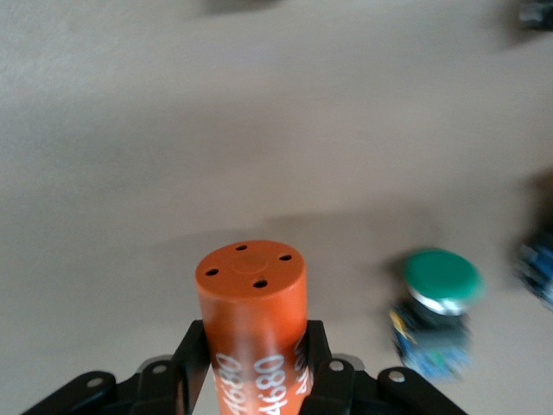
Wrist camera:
Q1. So how far away from us is pixel 487,309 in this picture?
[a] 10.5 centimeters [b] 22.2 centimeters [c] 46.9 centimeters [d] 5.0 centimeters
A1. b

Q2. Looking at this photo, what's the depth of pixel 395,263?
[a] 38.2 centimeters [b] 20.1 centimeters
A2. b

Q3. Depth reading at pixel 271,154?
[a] 1.7 centimeters [b] 16.6 centimeters [c] 3.6 centimeters [d] 7.7 centimeters
A3. b

Q4. Pixel 484,71 — depth?
[a] 32.9 centimeters [b] 15.3 centimeters [c] 70.5 centimeters [d] 151.1 centimeters
A4. b

Q5. Figure out the depth difference between pixel 36,359 and the closer pixel 243,130
[a] 13.3 centimeters [b] 6.1 centimeters
A5. b

Q6. What distance is pixel 200,111 from the camera at?
[a] 31.1 centimeters [b] 22.0 centimeters [c] 44.0 centimeters [d] 15.5 centimeters
A6. d

Q7. Next, the distance between pixel 36,359 and pixel 395,263.
[a] 24.2 centimeters [b] 47.2 centimeters
A7. a

